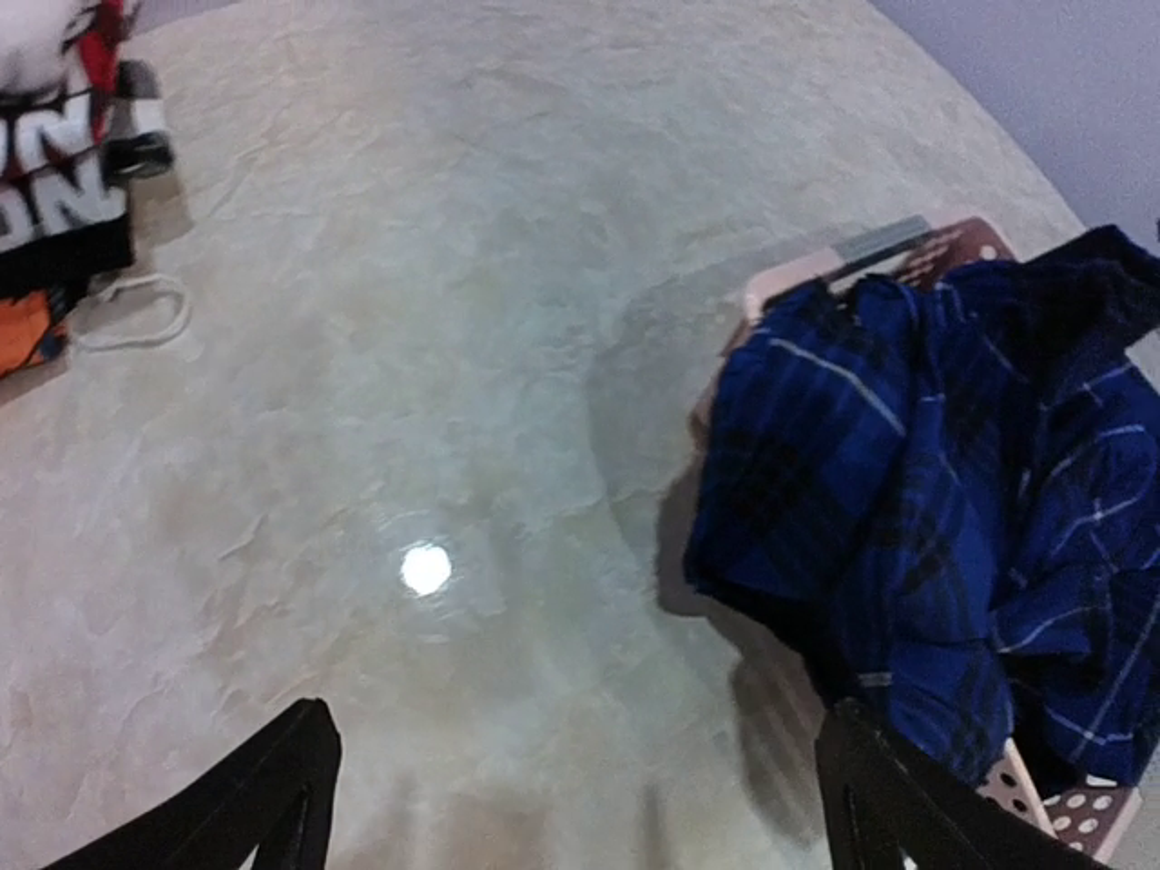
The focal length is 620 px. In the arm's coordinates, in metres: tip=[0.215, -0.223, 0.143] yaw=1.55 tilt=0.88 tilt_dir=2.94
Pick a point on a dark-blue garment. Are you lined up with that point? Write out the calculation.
Dark-blue garment: pixel (889, 493)
Where the gripper would land, going straight down: (499, 713)
Offset right in the picture ~ 0.101 m
Offset up in the picture ~ 0.060 m
Picture right, in the arm's axes = (cos(yaw), sin(yaw)) = (cos(1.55), sin(1.55)) = (0.021, 1.000)
Picture up, in the arm's axes = (-sin(yaw), cos(yaw)) = (-1.000, 0.021)
Move = offset right * picture right + offset up * picture up = 0.101 * (0.021, 1.000) + 0.060 * (-1.000, 0.021) = (-0.058, 0.102) m
New position = tip + move = (0.215, -0.223) + (-0.058, 0.102) = (0.157, -0.121) m
Length of the move = sqrt((-0.058)**2 + 0.102**2) = 0.117 m
Lined up (within 0.02 m)? 0.117 >= 0.02, so no
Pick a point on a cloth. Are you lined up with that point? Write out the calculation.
Cloth: pixel (62, 216)
Where the gripper would land, going straight down: (499, 713)
Offset right in the picture ~ -0.212 m
Offset up in the picture ~ 0.171 m
Picture right, in the arm's axes = (cos(yaw), sin(yaw)) = (cos(1.55), sin(1.55)) = (0.021, 1.000)
Picture up, in the arm's axes = (-sin(yaw), cos(yaw)) = (-1.000, 0.021)
Move = offset right * picture right + offset up * picture up = -0.212 * (0.021, 1.000) + 0.171 * (-1.000, 0.021) = (-0.175, -0.208) m
New position = tip + move = (0.215, -0.223) + (-0.175, -0.208) = (0.040, -0.431) m
Length of the move = sqrt((-0.175)**2 + (-0.208)**2) = 0.272 m
Lined up (within 0.02 m)? 0.272 >= 0.02, so no
